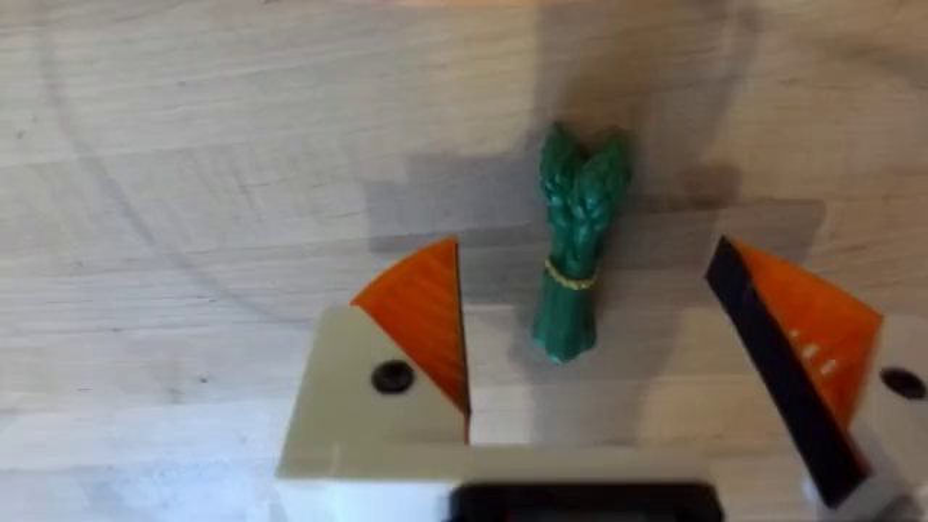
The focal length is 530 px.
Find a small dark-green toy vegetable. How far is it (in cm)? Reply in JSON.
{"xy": [579, 242], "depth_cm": 18.7}
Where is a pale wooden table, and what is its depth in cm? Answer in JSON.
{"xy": [176, 173], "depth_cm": 20.8}
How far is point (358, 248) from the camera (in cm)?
22.1
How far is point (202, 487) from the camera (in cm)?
29.3
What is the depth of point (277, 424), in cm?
27.0
